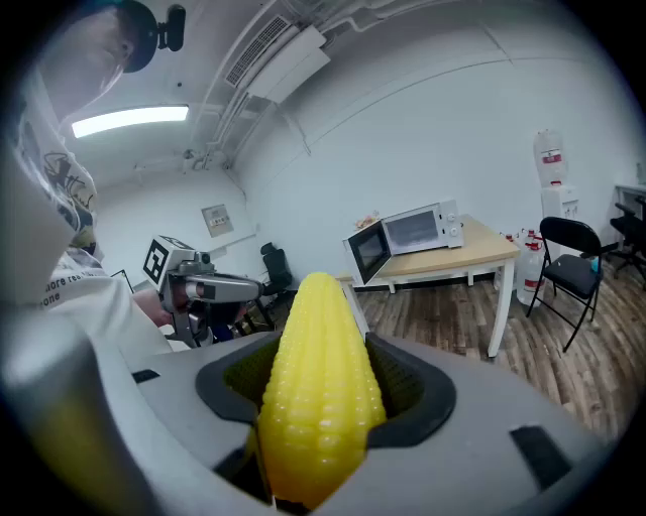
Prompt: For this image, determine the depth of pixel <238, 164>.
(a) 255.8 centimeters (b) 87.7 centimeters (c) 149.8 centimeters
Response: (a) 255.8 centimeters

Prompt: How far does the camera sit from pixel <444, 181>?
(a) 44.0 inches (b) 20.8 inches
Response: (a) 44.0 inches

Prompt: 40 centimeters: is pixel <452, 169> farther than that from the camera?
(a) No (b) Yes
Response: (b) Yes

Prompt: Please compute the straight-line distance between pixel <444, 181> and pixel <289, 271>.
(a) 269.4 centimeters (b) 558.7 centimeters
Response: (a) 269.4 centimeters

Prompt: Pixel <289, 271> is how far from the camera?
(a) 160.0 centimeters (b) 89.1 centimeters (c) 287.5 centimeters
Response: (c) 287.5 centimeters

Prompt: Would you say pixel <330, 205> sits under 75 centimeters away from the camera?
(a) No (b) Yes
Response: (a) No

